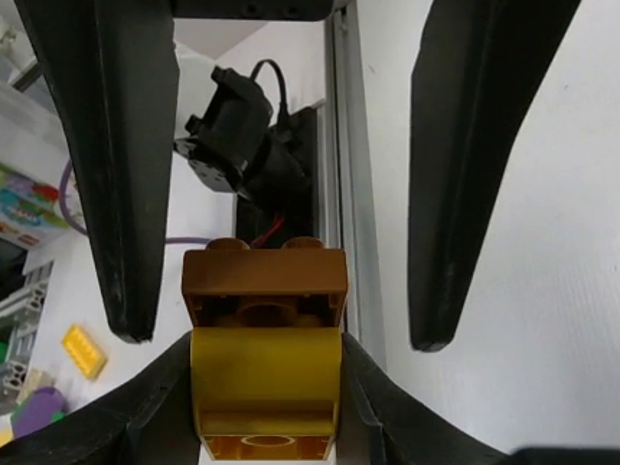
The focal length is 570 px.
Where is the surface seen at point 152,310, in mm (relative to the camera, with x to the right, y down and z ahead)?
(-30, 15, 107)

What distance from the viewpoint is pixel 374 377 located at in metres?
0.106

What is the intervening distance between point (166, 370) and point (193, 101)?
367 millimetres

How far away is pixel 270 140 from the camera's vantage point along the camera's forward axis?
0.524m

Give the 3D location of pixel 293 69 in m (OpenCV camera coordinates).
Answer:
(-0.020, -0.190, 0.675)

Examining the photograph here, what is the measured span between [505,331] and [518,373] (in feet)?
0.100

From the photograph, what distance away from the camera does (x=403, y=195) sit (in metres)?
0.492

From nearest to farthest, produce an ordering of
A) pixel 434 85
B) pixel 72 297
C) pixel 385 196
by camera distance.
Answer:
1. pixel 434 85
2. pixel 385 196
3. pixel 72 297

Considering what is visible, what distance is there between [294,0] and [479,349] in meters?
0.306

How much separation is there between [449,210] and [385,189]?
41.5cm

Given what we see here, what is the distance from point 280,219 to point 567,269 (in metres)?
0.271

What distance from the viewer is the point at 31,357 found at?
2.507 feet

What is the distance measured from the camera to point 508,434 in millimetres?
346

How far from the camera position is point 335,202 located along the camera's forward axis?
0.537 meters

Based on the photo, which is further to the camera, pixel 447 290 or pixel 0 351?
pixel 0 351

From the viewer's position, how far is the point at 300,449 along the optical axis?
0.447 ft

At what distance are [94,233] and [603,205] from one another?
0.366 metres

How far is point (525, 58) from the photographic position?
0.087 metres

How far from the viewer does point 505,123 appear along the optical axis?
0.090 m

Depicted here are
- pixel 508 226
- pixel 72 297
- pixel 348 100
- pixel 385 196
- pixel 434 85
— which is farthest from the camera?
pixel 72 297

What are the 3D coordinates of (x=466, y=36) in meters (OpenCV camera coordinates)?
(0.024, -0.030, 0.090)

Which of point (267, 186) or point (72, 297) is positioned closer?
point (267, 186)

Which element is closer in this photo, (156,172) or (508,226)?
(156,172)
